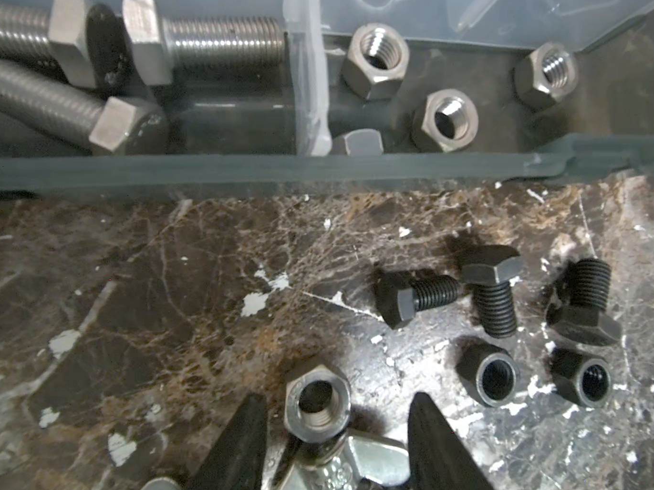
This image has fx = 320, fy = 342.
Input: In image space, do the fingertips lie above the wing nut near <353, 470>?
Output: Yes.
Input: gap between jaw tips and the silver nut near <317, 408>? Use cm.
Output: 3.5 cm.
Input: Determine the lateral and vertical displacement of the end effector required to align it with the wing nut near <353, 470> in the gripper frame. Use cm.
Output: Right: 0.7 cm / down: 3.3 cm.
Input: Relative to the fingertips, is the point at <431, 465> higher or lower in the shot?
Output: Lower.
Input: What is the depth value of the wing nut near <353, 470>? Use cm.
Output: 11.3 cm.
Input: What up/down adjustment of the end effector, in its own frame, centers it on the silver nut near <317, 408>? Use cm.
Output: Down: 2.7 cm.
